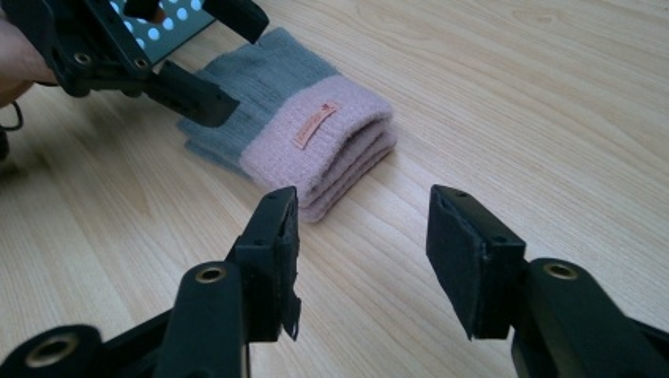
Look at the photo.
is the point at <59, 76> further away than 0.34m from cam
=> Nope
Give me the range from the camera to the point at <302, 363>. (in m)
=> Roughly 0.163m from the viewpoint.
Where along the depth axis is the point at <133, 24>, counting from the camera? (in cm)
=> The depth is 26.4cm.
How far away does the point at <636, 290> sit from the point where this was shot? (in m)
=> The depth is 0.159m.
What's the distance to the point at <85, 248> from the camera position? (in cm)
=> About 21.6cm.
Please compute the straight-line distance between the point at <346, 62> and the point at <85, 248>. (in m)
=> 0.220m or so.
